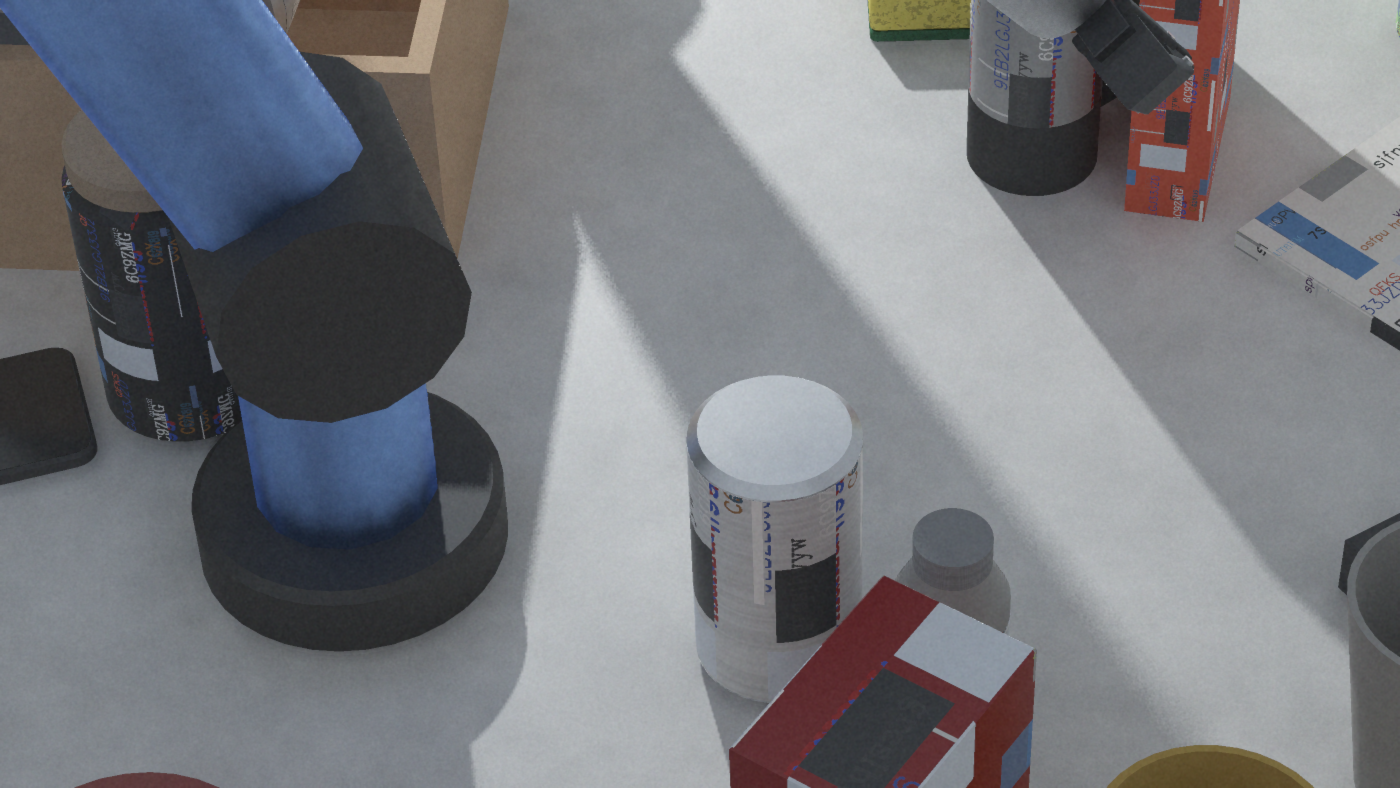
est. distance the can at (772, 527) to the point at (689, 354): 0.23m
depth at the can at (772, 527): 1.27m
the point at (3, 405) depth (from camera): 1.47m
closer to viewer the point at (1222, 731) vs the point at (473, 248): The point at (1222, 731)
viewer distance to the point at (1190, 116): 1.50m
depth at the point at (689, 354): 1.49m
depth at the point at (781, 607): 1.30m
